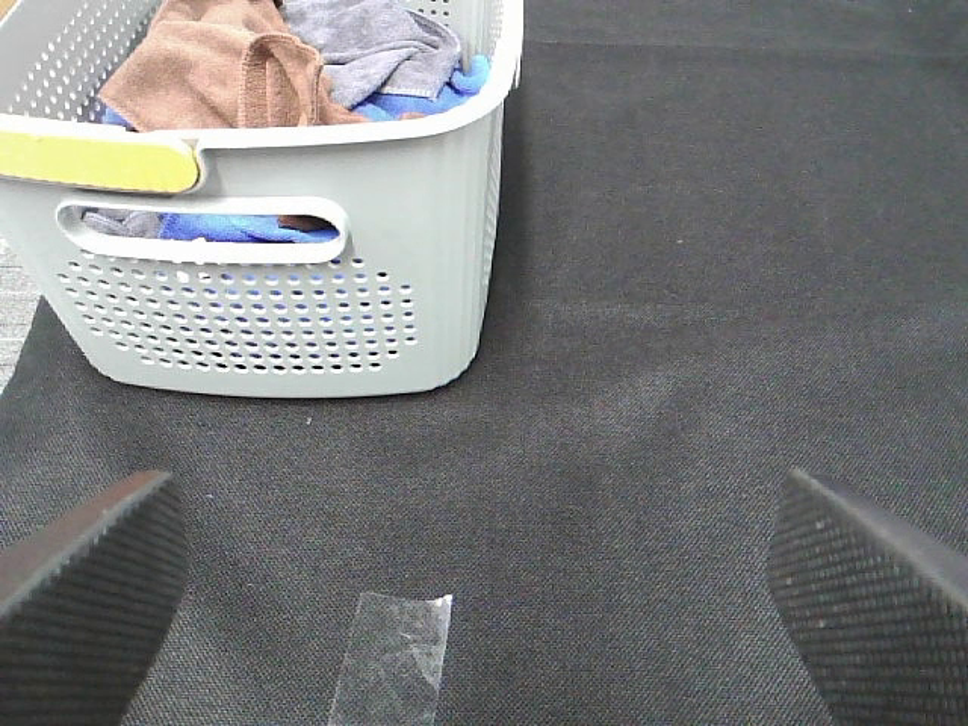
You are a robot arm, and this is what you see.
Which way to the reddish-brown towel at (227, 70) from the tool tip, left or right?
left
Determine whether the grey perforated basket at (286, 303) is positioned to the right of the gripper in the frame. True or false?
false
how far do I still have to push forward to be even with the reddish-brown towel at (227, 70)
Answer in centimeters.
about 38 centimeters
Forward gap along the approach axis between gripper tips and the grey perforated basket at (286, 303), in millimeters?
about 235 millimeters
